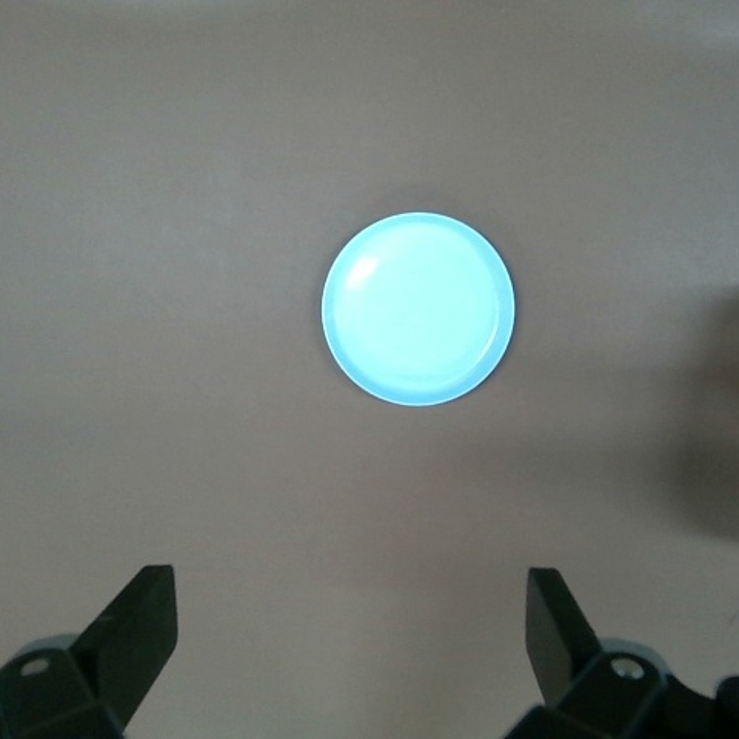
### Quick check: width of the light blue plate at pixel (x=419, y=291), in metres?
About 0.185 m.

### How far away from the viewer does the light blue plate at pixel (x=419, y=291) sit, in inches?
About 23.1 in.

